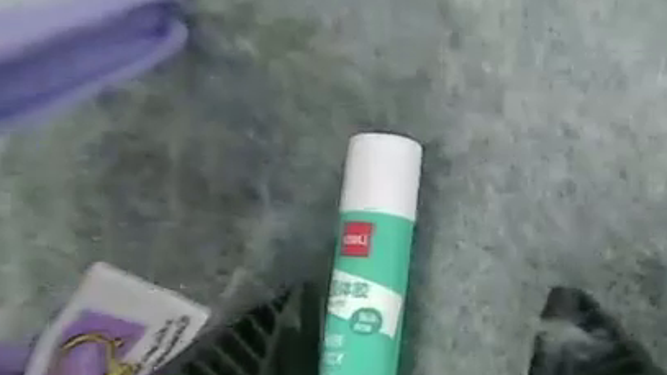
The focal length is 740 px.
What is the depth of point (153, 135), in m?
0.22
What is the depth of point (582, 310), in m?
0.12
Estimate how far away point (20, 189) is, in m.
0.23
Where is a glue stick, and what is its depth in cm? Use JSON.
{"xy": [367, 300], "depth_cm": 18.0}
